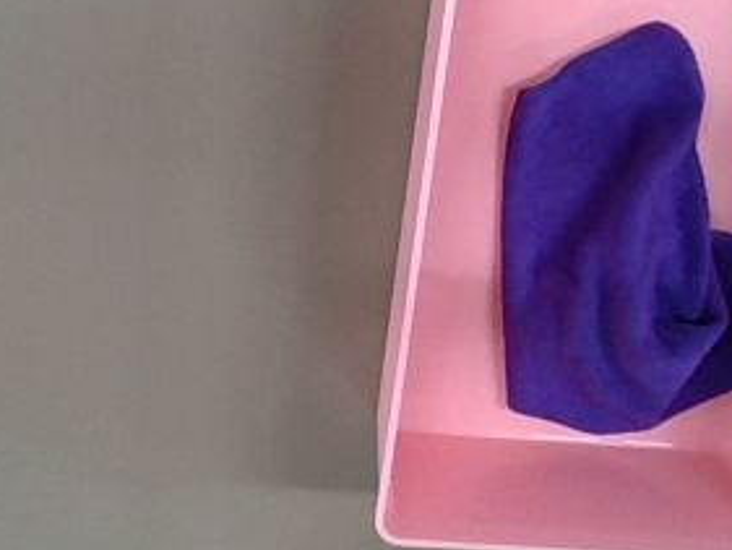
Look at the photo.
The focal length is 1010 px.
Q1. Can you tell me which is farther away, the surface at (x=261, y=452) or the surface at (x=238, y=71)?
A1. Farther: the surface at (x=261, y=452)

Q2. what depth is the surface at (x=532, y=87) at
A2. Roughly 21.5 in.

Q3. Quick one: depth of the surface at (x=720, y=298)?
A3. About 22.8 in from the camera.

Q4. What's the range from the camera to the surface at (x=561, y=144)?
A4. It's 21.8 in away.

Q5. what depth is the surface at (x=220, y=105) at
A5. I'd say 21.1 in.

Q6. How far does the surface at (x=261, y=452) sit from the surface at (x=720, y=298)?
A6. approx 11.0 in

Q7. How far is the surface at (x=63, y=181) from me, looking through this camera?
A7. Close to 21.4 in.

